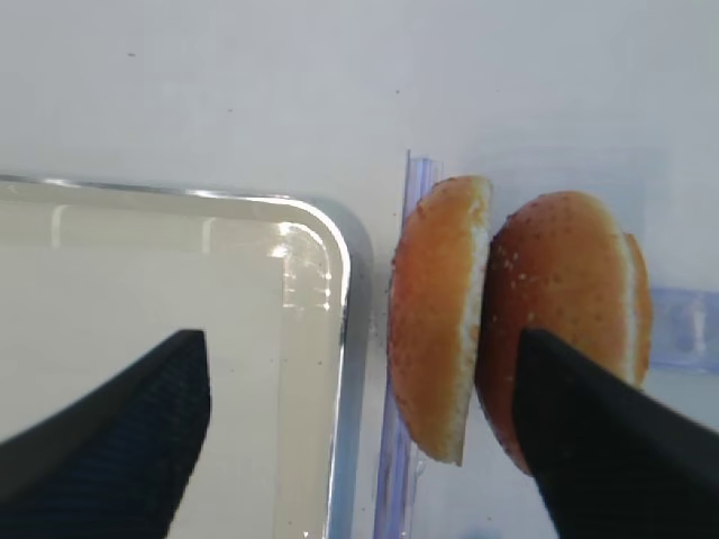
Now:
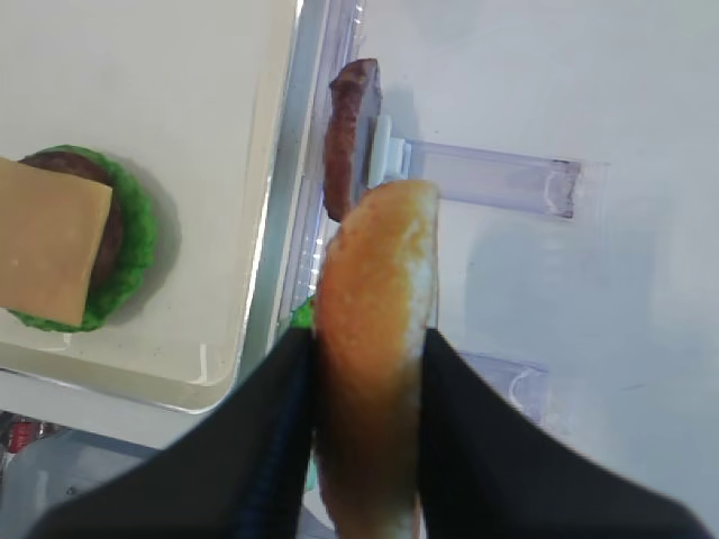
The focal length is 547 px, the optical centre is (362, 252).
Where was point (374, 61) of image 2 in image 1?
out of view
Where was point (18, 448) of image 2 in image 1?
out of view
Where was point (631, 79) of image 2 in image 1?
out of view
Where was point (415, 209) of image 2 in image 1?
moved
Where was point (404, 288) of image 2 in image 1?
moved
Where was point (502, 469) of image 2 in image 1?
on the gripper
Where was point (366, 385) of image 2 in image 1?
moved
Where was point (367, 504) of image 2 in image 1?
moved
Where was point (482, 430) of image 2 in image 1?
on the gripper
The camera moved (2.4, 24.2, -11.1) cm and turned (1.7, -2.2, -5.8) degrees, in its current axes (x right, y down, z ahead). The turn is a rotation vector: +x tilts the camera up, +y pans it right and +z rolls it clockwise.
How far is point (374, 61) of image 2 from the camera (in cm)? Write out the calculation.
In image 1: out of view, so can't triangulate
Depth ≈ 28.6 cm
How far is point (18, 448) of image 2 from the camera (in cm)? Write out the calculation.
In image 1: out of view, so can't triangulate
Depth ≈ 38.6 cm
